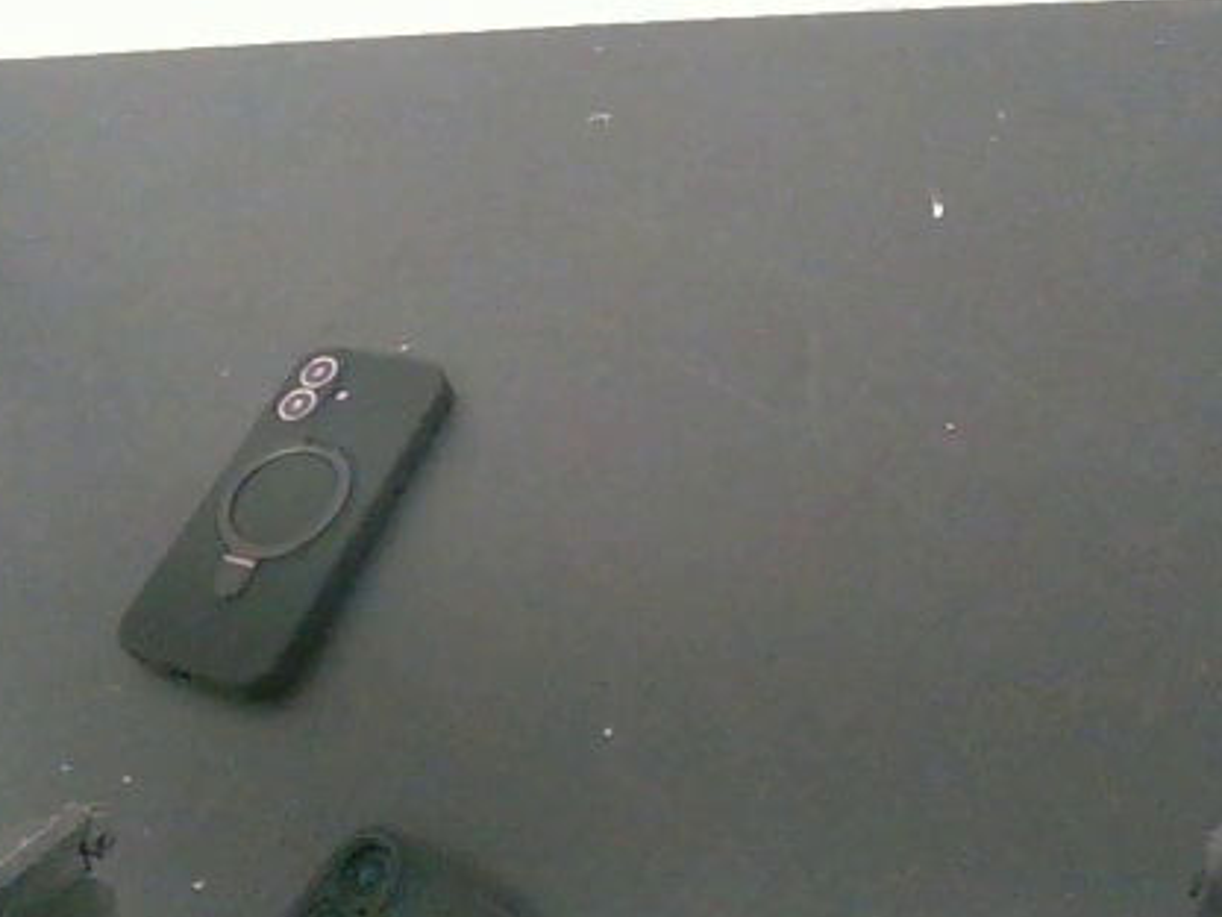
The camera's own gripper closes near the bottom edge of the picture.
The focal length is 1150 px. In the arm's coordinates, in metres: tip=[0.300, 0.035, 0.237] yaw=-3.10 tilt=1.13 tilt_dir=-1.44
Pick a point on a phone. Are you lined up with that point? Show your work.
Phone: pixel (230, 615)
Where the gripper would land if lowered vertically: below the picture
Offset right in the picture ~ -0.201 m
Offset up in the picture ~ 0.182 m
Picture right, in the arm's axes = (cos(yaw), sin(yaw)) = (cos(-3.10), sin(-3.10)) = (-0.999, -0.042)
Picture up, in the arm's axes = (-sin(yaw), cos(yaw)) = (0.042, -0.999)
Move = offset right * picture right + offset up * picture up = -0.201 * (-0.999, -0.042) + 0.182 * (0.042, -0.999) = (0.208, -0.173) m
New position = tip + move = (0.300, 0.035) + (0.208, -0.173) = (0.508, -0.138) m
Distance to move = sqrt(0.208**2 + (-0.173)**2) = 0.271 m
Lined up (within 0.02 m)? 0.271 >= 0.02, so no
